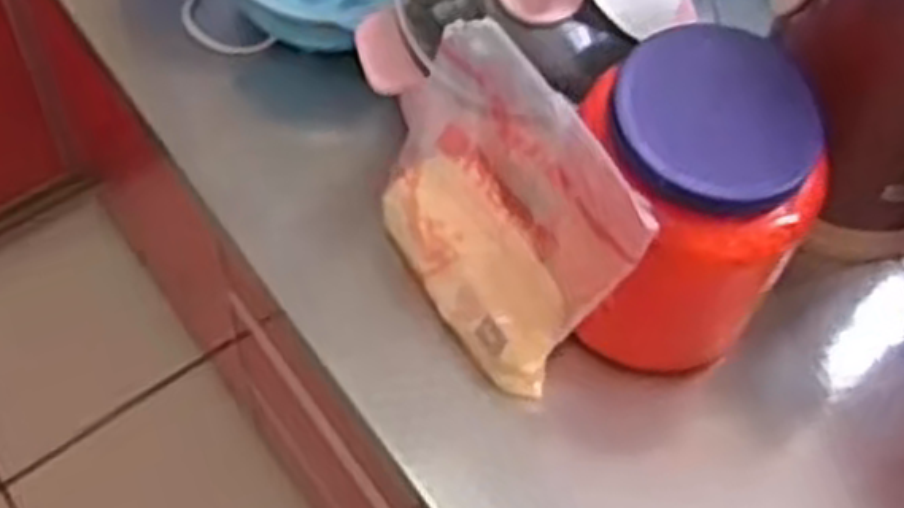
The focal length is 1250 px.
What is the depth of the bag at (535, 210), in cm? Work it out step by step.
Edges: (463, 20), (540, 397)
Real size ≈ 21.5 cm
Size in pixels = √((540 − 463)² + (397 − 20)²) = 385 px
Depth = focal length × real size ÷ size in pixels = 1250 × 21.5 ÷ 385 = 69.8 cm
